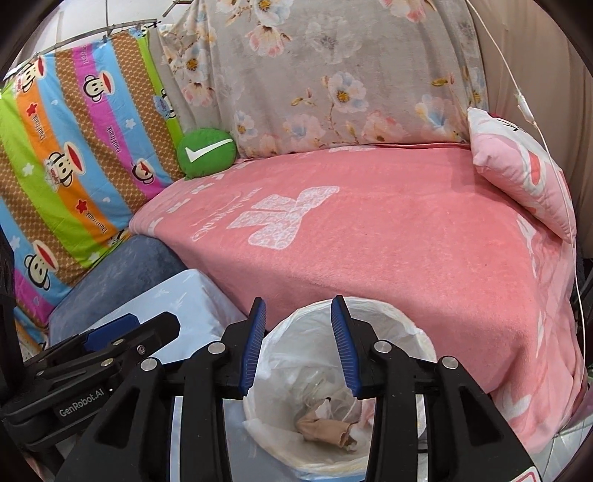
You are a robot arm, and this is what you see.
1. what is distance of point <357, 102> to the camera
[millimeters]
I'd say 706 mm.
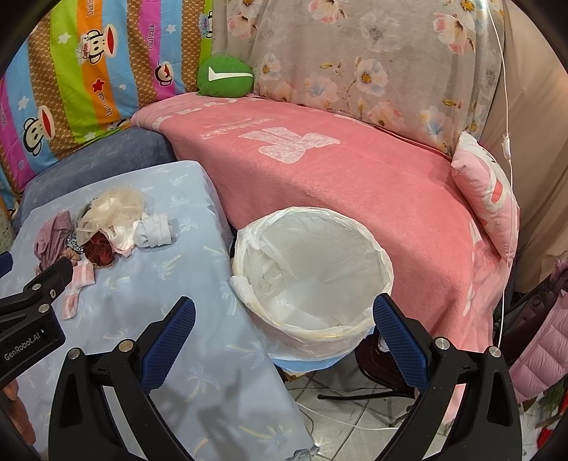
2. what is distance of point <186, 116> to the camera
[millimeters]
I'd say 715 mm.
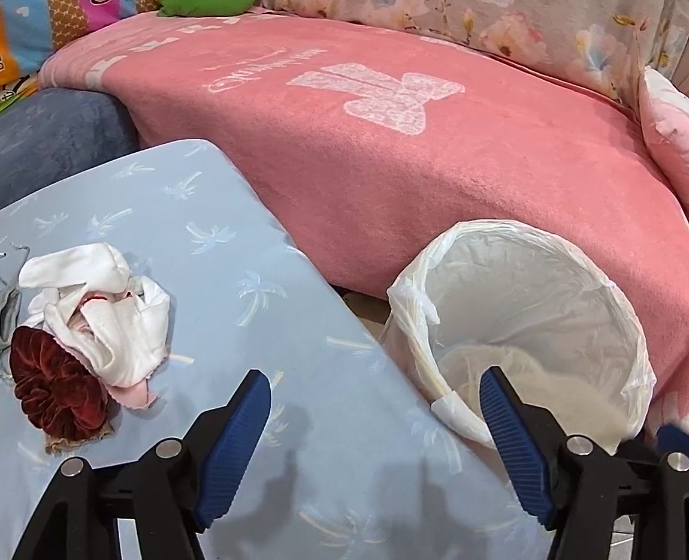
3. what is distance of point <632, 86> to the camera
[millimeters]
I'd say 608 mm.
